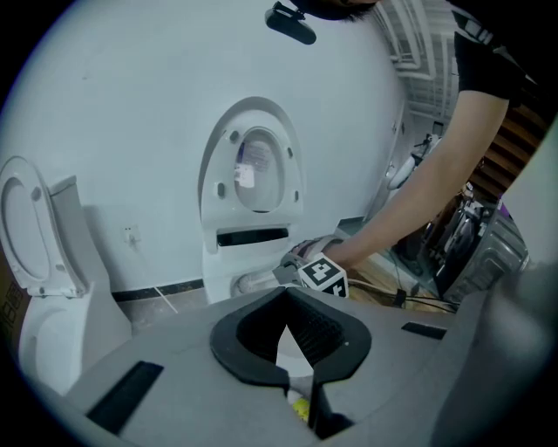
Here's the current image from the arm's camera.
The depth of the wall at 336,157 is 91.0cm.
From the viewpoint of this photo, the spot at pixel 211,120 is 38.9cm away.
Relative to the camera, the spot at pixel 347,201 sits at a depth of 134.1cm.
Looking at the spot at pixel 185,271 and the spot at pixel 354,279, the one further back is the spot at pixel 354,279.
